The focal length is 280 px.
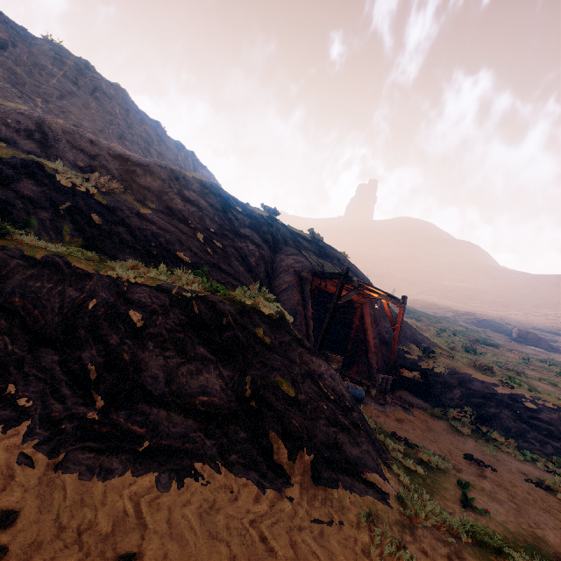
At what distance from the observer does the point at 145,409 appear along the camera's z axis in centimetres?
411

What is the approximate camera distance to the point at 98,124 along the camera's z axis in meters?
25.9

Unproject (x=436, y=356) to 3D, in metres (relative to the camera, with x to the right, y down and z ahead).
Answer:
(9.57, 4.64, 17.16)

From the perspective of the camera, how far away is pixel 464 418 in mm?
11961

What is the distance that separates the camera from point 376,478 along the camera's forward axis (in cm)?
473

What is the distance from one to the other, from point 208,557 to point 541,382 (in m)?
25.5

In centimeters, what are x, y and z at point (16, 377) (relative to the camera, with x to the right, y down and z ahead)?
(-347, 127, 369)

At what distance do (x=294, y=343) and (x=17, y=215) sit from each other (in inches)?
282

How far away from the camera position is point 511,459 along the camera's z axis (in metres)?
9.57

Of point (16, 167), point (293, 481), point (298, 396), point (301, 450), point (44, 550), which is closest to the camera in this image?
point (44, 550)

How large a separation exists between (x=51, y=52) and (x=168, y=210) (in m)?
29.4

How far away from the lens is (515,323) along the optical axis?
205ft

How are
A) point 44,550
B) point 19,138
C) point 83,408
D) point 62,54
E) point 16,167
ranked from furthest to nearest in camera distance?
point 62,54
point 19,138
point 16,167
point 83,408
point 44,550

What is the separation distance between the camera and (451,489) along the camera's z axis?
19.8 feet

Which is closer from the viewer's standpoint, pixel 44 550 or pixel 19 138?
pixel 44 550

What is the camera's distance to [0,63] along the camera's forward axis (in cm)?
2205

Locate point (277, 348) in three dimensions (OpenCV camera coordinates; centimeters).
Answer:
(-7, 149, 617)

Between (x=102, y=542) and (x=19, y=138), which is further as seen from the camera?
(x=19, y=138)

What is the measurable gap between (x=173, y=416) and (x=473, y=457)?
9.48 metres

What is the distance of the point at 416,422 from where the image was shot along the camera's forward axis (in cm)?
1046

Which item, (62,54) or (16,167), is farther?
(62,54)

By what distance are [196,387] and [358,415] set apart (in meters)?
3.49

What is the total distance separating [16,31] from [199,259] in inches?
1315
